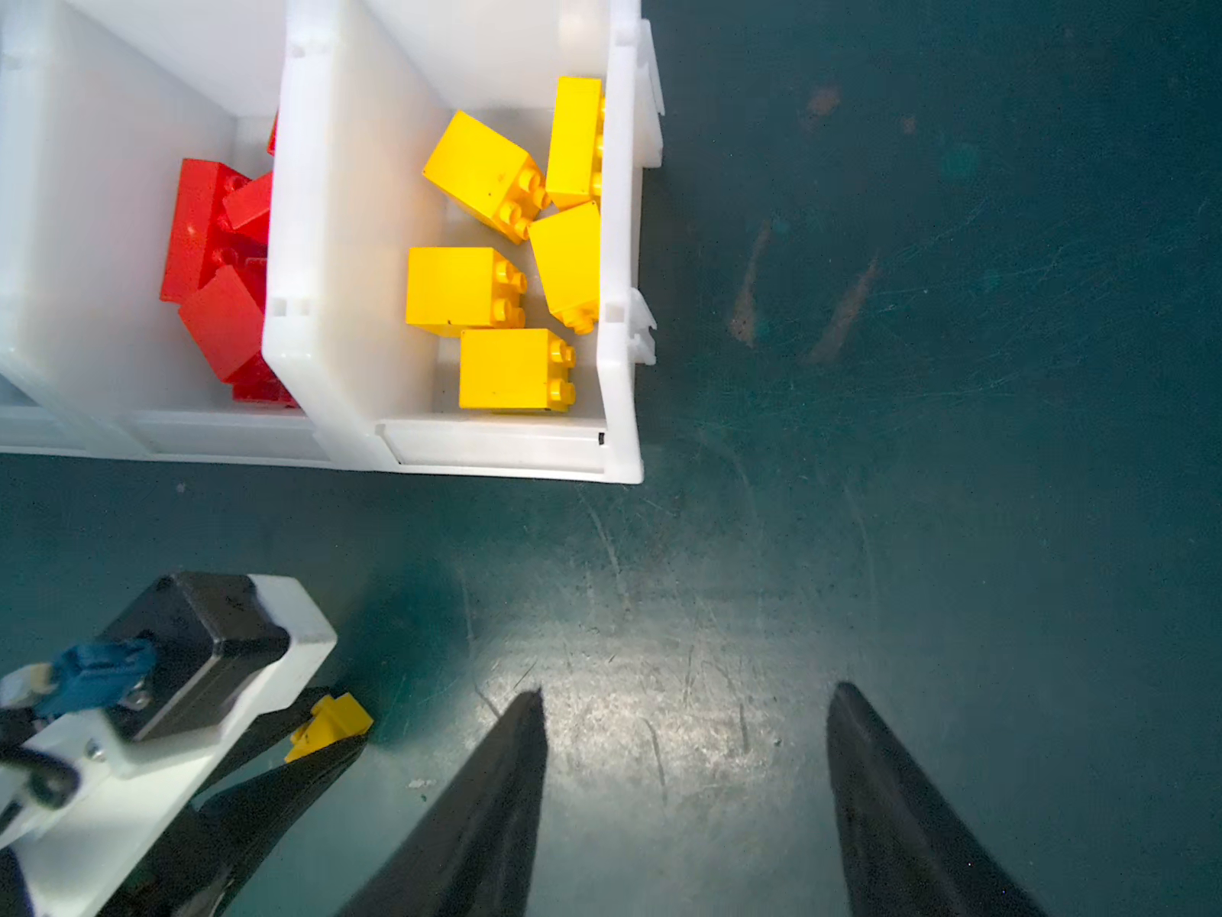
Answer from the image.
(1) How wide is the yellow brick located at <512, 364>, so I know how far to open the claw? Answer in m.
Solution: 0.032 metres
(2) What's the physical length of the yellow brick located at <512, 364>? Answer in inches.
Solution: Best guess, 1.8 inches.
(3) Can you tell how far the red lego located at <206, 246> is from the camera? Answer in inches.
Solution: The depth is 9.4 inches.
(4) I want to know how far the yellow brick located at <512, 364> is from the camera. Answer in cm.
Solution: Approximately 22.0 centimetres.
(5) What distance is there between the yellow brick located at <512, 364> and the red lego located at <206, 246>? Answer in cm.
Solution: 15.9 centimetres
